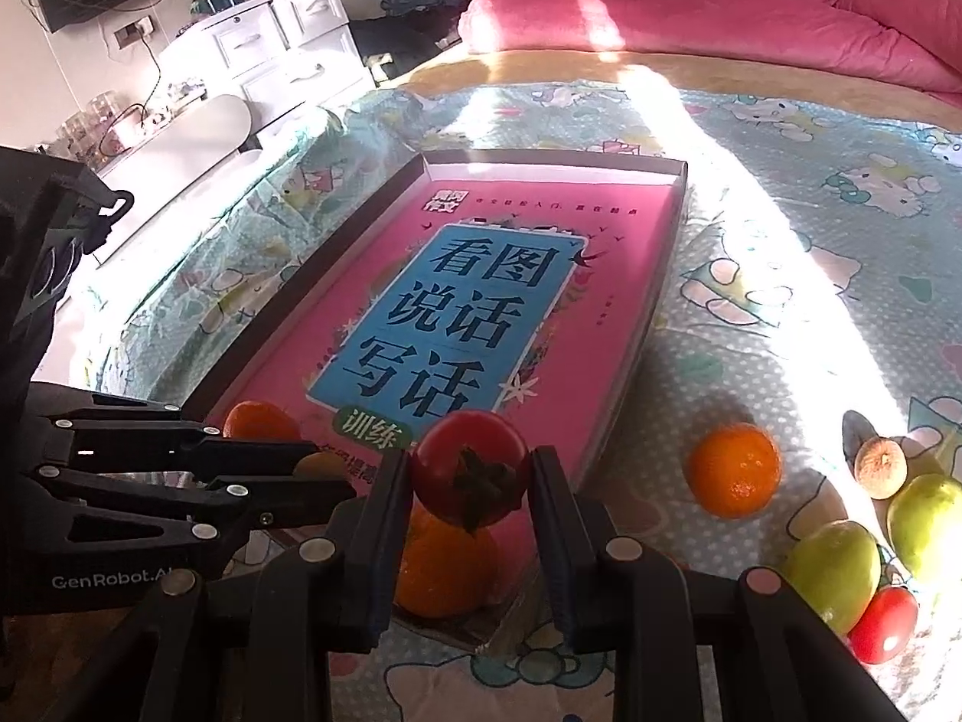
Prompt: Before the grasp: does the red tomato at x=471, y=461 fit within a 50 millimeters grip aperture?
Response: Yes.

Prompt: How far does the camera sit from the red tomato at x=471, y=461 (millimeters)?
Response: 108 millimeters.

